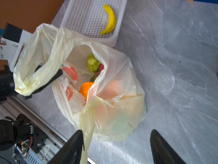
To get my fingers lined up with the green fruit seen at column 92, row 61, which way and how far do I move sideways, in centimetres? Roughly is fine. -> 10 centimetres left
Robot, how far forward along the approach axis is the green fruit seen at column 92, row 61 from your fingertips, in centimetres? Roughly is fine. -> ~30 centimetres
